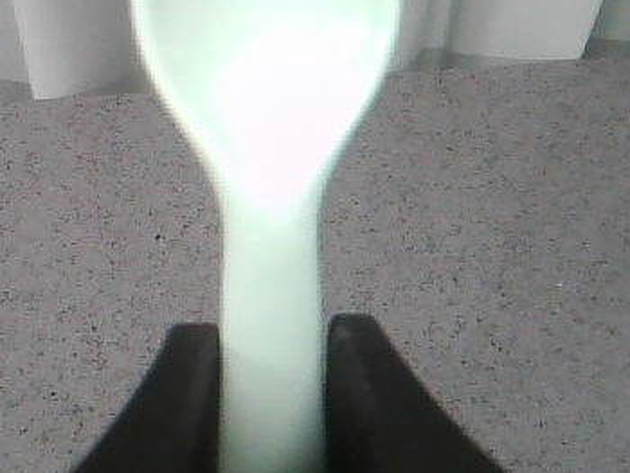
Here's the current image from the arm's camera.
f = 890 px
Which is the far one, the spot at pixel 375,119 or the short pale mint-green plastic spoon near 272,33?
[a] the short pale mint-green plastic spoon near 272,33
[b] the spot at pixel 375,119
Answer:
b
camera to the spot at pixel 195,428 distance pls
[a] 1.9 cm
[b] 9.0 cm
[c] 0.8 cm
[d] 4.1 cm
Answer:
b
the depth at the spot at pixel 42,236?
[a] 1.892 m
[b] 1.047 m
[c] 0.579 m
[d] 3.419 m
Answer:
c
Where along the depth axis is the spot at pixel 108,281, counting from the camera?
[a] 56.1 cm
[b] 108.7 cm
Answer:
a
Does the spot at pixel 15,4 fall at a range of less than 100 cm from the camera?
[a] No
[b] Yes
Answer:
b
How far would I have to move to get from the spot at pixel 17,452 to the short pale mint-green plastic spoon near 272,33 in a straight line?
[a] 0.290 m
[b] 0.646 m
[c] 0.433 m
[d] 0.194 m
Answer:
c
